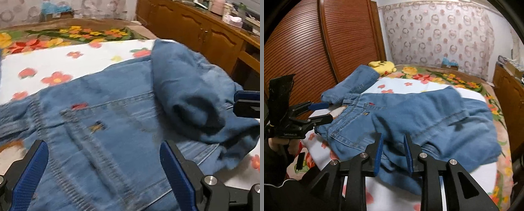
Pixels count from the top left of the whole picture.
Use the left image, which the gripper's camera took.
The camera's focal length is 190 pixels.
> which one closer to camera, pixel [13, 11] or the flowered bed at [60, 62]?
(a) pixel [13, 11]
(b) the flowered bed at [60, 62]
(b)
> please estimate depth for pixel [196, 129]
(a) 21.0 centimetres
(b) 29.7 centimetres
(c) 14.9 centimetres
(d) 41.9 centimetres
(a)
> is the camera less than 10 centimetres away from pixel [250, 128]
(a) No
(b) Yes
(a)
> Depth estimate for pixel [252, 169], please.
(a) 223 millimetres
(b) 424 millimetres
(a)
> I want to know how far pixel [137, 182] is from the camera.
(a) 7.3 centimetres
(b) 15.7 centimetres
(b)
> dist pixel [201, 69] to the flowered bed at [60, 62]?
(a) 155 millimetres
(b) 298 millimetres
(b)
